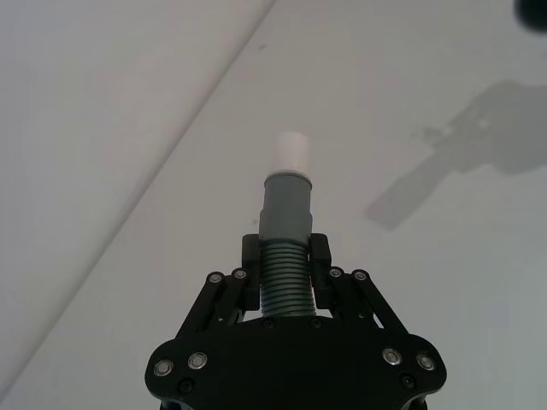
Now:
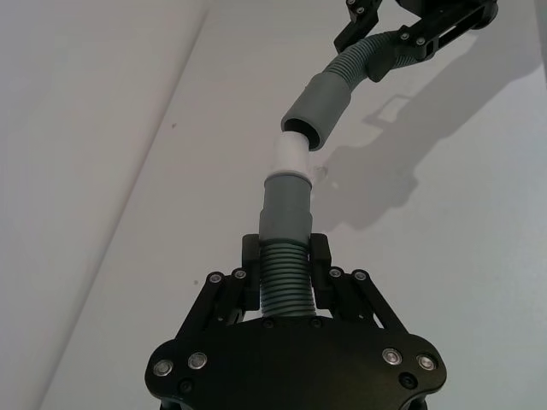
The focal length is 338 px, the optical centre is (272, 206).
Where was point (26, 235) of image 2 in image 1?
[112, 107]
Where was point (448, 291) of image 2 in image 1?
out of view
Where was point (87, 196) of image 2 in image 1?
[178, 85]
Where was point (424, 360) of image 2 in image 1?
on the gripper
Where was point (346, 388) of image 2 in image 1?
on the gripper
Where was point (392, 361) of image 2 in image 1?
on the gripper
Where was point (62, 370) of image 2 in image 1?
[117, 255]
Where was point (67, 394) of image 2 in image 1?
[118, 279]
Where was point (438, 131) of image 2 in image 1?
out of view
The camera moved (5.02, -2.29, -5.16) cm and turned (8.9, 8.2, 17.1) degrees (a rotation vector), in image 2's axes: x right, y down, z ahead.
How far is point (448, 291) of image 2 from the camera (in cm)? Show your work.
In image 1: out of view, so can't triangulate
Depth by eye ~ 27.3 cm
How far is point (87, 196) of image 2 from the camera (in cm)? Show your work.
In image 1: (178, 85)
Lens distortion: small
Corrected for the turn = (178, 85) rotated by (-8.9, -8.2, -17.1) degrees = (103, 176)
Shift in y = 176 - 196 = -20 px
Pixels from centre = 176 - 206 = -30 px
Depth = (focal length * move down - pixels from centre * move ahead) / shift = (338 * (-2.29) - (-30) * (-5.16)) / (-20) = (-774.02 - 154.8) / (-20) = -928.82 / (-20) = 46.4 cm
